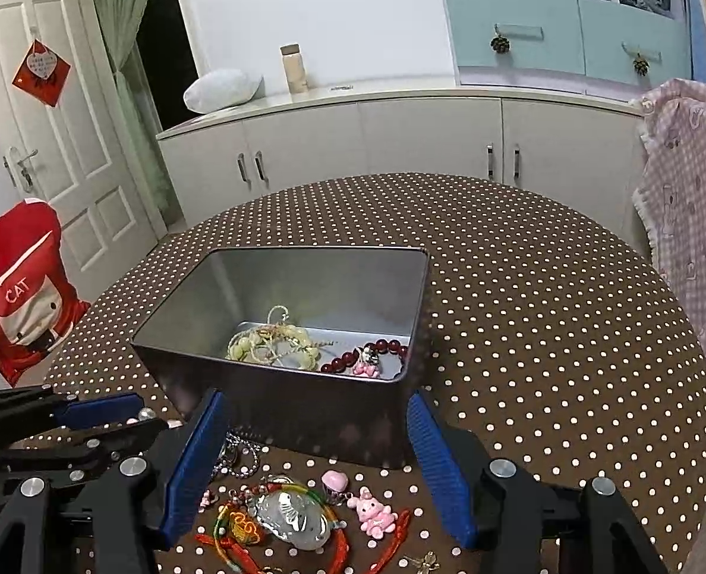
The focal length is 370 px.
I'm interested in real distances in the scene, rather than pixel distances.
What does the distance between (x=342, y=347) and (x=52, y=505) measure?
195 mm

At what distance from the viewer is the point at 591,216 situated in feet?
2.781

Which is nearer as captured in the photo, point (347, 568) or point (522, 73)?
point (347, 568)

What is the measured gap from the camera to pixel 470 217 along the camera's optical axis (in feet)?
1.185

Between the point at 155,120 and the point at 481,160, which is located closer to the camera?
the point at 481,160

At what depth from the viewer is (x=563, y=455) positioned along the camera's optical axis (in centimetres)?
15.0

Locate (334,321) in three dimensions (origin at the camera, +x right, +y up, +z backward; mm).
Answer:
(-12, -23, -242)

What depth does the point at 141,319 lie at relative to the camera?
0.296m

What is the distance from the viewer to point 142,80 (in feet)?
6.260

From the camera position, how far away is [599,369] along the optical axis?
7.31 inches

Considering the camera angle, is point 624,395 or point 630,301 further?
point 630,301

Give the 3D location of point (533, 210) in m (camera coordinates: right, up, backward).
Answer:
(0.196, 0.083, -0.357)

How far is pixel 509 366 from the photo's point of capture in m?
0.203

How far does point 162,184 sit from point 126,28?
1118 mm

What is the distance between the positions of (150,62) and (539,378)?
2620mm

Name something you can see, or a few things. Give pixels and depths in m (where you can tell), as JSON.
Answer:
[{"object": "pink bunny charm", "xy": [377, 514], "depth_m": 0.141}, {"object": "dark red bracelet", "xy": [377, 353]}]

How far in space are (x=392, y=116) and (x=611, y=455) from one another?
0.918 meters

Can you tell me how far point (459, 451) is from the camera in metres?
0.083
